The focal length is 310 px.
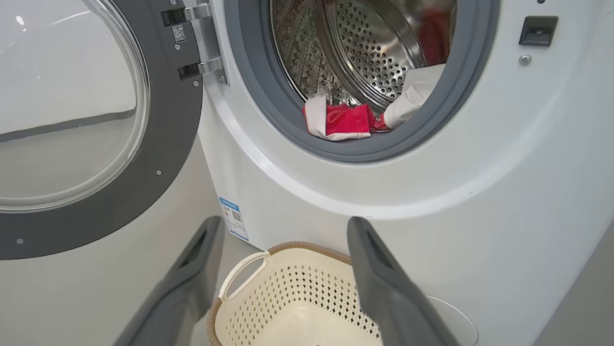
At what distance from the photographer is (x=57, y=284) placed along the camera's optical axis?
2.246 ft

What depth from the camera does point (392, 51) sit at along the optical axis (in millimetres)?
730

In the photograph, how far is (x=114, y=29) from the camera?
38.3cm

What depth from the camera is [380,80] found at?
77.2cm

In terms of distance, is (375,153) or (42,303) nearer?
(375,153)

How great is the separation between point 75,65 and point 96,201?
0.588 feet

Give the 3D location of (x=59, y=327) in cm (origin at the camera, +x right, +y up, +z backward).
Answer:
(-53.0, -32.9, -57.9)

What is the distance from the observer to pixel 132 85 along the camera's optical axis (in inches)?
16.50

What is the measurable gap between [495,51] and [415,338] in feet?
1.00

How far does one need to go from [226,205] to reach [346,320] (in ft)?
1.16

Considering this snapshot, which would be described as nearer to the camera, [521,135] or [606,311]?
[521,135]

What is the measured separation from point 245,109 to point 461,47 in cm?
33.2

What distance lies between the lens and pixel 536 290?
353 mm

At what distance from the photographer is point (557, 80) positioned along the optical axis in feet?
0.90

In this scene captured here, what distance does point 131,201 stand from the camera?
449 mm

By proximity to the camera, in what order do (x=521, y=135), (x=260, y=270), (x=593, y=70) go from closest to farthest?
1. (x=593, y=70)
2. (x=521, y=135)
3. (x=260, y=270)

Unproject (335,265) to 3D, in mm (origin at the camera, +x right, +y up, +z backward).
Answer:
(49, -159, -529)

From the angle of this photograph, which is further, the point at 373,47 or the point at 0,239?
the point at 373,47

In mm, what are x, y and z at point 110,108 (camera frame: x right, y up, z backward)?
(-271, 89, -409)

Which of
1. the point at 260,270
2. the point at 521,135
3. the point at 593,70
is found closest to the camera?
the point at 593,70

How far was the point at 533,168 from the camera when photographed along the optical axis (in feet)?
0.99

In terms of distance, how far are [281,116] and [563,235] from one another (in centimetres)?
36.8

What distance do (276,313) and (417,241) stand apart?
0.31 metres
